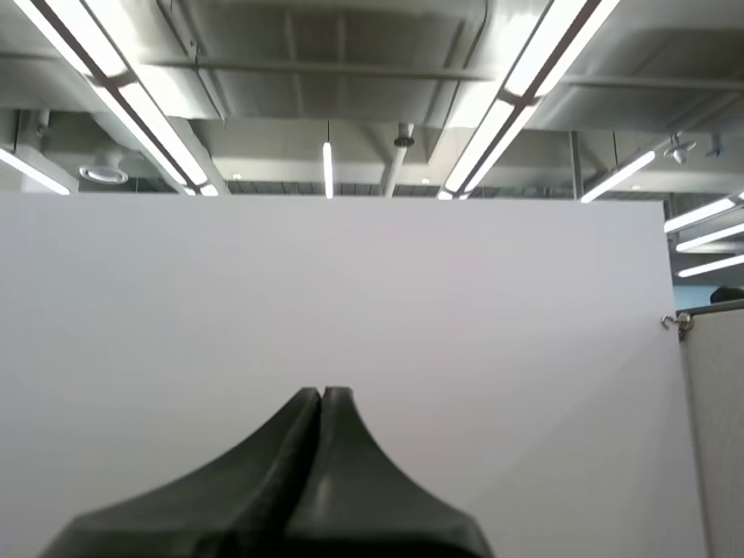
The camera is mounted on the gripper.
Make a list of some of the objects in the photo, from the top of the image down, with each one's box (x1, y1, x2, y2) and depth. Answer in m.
fluorescent ceiling light: [445, 100, 514, 192], 1.824 m
white ceiling speaker: [664, 136, 696, 165], 2.414 m
white ceiling speaker: [79, 148, 129, 186], 2.559 m
fluorescent ceiling light: [0, 149, 70, 195], 2.404 m
fluorescent ceiling light: [581, 151, 656, 203], 2.518 m
white partition panel: [0, 195, 704, 558], 0.565 m
fluorescent ceiling light: [664, 199, 736, 233], 2.991 m
fluorescent ceiling light: [677, 224, 744, 252], 3.299 m
gray partition panel: [686, 310, 744, 558], 0.536 m

